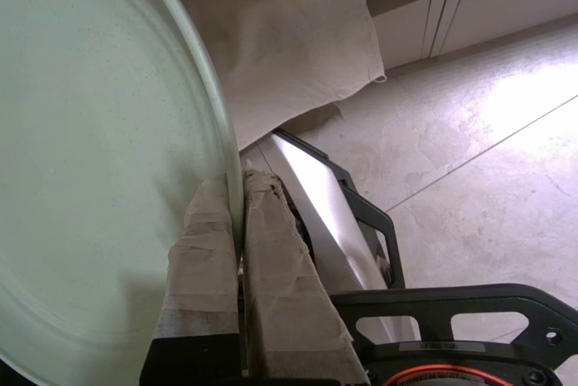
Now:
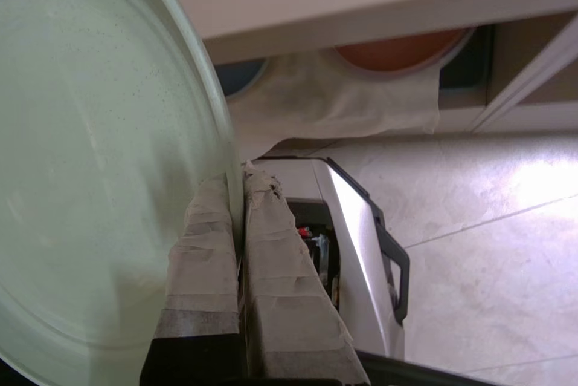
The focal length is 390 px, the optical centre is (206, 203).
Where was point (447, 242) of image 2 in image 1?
[435, 191]
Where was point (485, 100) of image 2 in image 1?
out of view
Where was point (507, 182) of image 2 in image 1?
[485, 105]
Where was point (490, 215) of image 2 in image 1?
[476, 148]
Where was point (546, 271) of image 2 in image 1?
[558, 198]
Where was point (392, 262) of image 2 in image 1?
[376, 231]
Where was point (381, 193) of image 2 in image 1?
[347, 154]
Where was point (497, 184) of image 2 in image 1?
[474, 110]
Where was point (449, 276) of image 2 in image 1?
[446, 231]
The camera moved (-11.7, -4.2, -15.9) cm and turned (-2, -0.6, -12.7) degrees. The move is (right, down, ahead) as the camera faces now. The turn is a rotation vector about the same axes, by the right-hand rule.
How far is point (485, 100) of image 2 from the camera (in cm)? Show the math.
In image 1: out of view, so can't triangulate
Depth ≈ 57.1 cm
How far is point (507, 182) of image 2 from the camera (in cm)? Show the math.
In image 1: (485, 105)
Lens distortion: small
With the camera's turn undone = (485, 105) rotated by (2, 0.6, 12.7) degrees = (510, 155)
Disparity in y = 155 - 182 = -27 px
Pixels from centre = 155 - 203 = -48 px
Depth = (focal length * move down - pixels from centre * move ahead) / disparity = (390 * (-4.2) - (-48) * (-15.9)) / (-27) = (-1638 - 763.2) / (-27) = -2401.2 / (-27) = 88.9 cm
